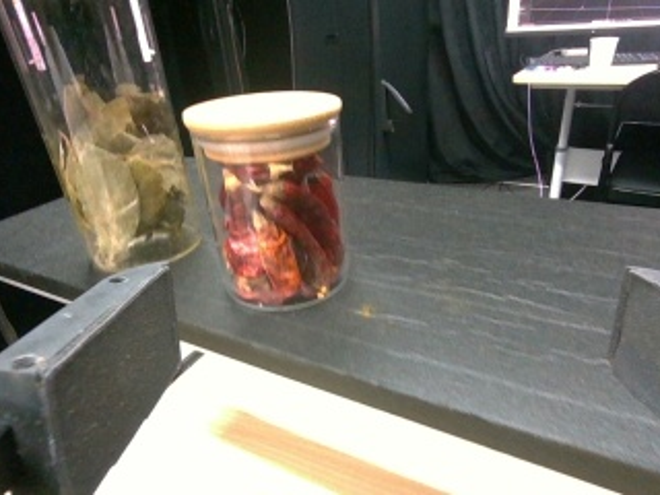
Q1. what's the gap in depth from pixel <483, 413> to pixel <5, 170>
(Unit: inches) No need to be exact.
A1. 36 in

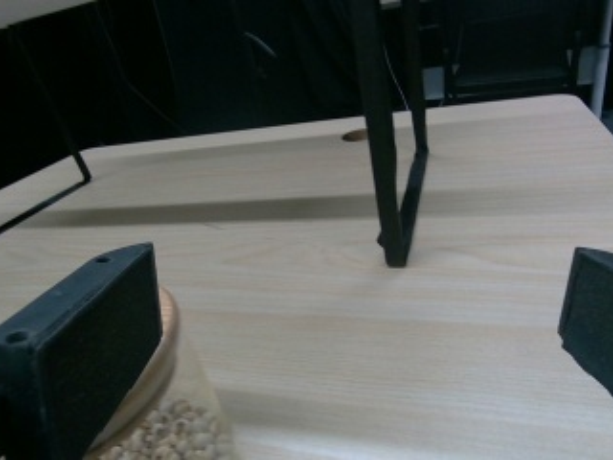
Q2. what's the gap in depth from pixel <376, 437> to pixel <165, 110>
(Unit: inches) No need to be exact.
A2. 67 in

